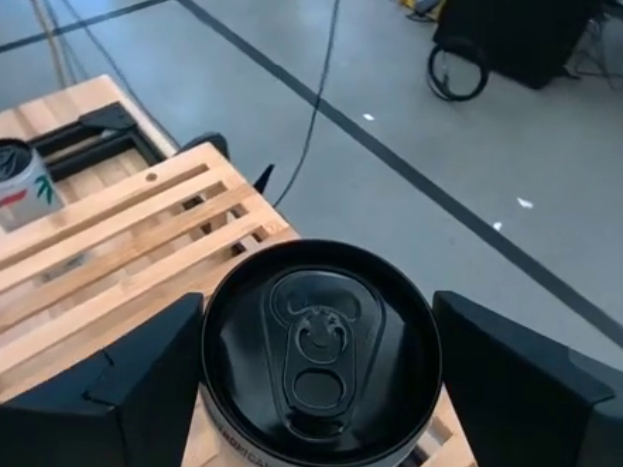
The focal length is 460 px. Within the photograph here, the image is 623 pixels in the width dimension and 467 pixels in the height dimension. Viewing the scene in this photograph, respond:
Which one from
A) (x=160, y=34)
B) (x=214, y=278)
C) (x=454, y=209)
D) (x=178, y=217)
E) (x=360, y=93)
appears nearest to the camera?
(x=214, y=278)

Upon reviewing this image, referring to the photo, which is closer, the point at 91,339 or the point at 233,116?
the point at 91,339

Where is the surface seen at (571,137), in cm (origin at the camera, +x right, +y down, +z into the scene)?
(110.9, -41.2, 201.1)

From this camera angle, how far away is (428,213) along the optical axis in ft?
5.514

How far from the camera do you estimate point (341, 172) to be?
1787mm

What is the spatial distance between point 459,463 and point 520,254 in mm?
1499

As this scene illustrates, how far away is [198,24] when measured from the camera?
2.452 meters

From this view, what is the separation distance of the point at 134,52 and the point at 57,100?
183.0 cm

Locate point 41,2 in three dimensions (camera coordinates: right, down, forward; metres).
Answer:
(-0.666, -0.572, 1.067)

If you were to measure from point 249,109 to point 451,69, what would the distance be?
102.4 cm

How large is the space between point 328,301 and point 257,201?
0.766 ft

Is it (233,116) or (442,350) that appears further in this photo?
(233,116)

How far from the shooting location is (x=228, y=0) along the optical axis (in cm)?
263.7

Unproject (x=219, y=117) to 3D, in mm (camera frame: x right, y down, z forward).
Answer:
(-402, -504, 1955)

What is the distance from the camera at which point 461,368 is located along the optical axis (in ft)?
0.306

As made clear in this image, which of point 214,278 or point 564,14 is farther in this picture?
point 564,14

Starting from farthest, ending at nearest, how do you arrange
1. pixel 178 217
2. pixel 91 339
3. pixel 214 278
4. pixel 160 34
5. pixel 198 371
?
pixel 160 34 > pixel 178 217 > pixel 214 278 > pixel 91 339 > pixel 198 371

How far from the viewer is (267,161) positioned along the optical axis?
1799 mm

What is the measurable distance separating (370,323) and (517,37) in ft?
7.936

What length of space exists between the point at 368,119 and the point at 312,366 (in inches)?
79.10

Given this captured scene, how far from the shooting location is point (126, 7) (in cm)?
252.7

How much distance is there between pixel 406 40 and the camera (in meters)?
2.460

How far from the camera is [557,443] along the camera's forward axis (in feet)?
0.221
